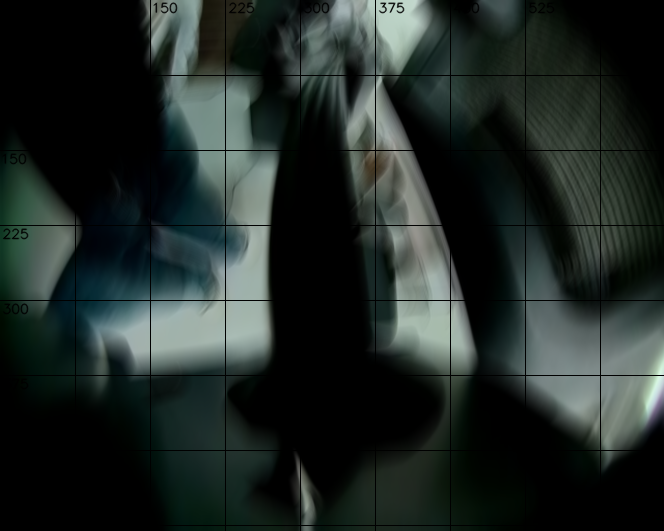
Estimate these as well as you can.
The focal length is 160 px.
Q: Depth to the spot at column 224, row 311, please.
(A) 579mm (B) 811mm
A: B
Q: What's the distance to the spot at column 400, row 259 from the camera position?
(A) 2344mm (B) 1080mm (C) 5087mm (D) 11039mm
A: B
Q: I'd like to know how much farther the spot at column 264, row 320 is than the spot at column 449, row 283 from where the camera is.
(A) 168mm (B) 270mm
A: B
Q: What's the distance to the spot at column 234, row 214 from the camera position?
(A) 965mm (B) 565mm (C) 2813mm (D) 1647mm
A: A
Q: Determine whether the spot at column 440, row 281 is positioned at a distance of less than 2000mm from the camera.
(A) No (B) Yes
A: B
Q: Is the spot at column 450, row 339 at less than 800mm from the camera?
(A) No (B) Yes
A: A
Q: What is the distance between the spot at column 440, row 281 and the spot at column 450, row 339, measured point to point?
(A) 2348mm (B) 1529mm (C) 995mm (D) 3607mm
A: B
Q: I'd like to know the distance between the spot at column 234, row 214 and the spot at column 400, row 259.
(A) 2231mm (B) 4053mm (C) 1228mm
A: C
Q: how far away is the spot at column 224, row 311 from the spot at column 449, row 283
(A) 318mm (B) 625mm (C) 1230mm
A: C
